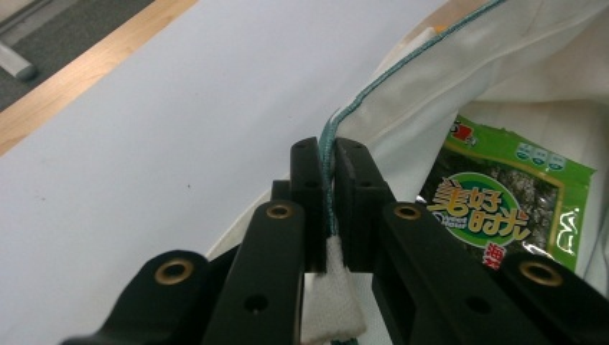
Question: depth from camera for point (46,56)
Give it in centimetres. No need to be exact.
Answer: approx. 111 centimeters

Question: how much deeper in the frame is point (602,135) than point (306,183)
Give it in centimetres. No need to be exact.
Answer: approx. 14 centimeters

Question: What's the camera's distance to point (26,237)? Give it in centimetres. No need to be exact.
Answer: approx. 20 centimeters

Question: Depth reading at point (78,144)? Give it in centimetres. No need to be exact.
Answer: approx. 23 centimeters

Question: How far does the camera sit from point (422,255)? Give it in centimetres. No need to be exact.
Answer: approx. 6 centimeters

